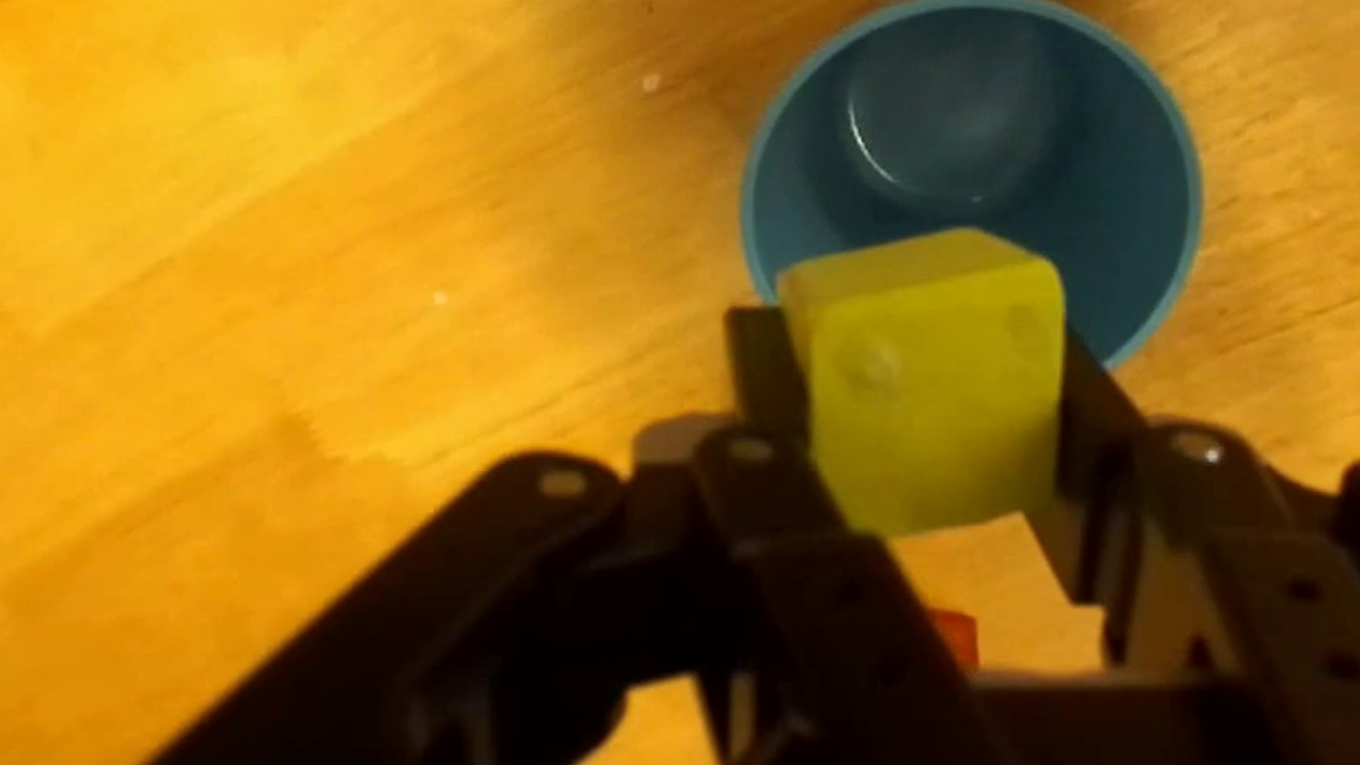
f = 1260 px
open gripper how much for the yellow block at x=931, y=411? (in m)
0.029 meters

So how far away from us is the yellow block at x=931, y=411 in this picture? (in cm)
14.4 centimeters

